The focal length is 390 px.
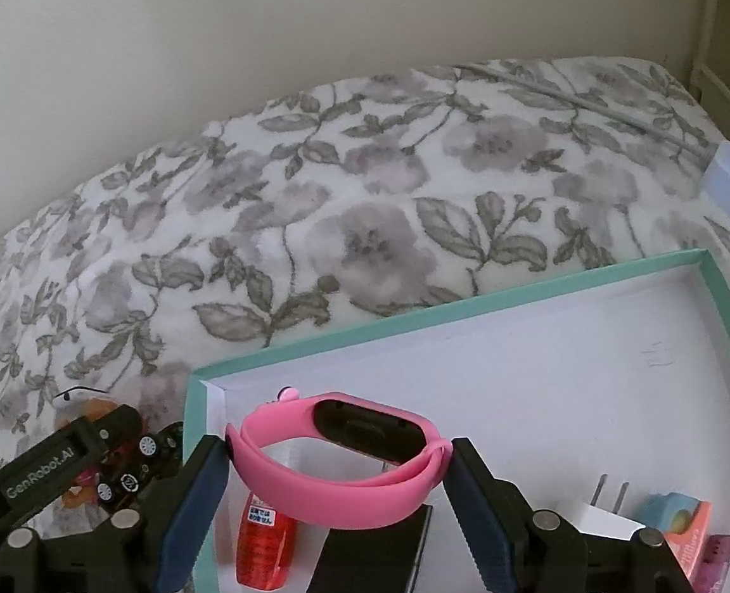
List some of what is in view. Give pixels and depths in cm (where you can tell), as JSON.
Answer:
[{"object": "pink wristband", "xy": [344, 481]}, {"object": "black square block", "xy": [369, 564], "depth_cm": 12.3}, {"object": "white plug adapter", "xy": [601, 516], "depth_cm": 11.2}, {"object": "red bottle", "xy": [262, 545], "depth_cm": 14.0}]

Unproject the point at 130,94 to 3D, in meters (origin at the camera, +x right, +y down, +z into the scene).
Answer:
(-0.249, -0.234, 0.332)

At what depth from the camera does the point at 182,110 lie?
36.2 centimetres

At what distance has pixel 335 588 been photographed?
0.119m

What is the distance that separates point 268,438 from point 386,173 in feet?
0.627

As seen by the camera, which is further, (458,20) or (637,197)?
(458,20)

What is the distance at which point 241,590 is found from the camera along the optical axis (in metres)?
0.147

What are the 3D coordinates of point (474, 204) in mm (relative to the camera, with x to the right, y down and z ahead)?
(63, -53, 214)

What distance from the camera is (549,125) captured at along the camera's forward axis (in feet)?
0.812

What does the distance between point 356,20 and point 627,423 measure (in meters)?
0.382

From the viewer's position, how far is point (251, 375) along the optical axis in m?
0.190

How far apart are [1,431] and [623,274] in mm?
497

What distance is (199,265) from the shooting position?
243mm

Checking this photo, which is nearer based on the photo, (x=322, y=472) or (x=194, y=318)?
(x=322, y=472)

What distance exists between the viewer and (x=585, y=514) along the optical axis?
0.115m

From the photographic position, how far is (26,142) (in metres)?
0.336

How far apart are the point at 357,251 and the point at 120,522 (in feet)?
0.613
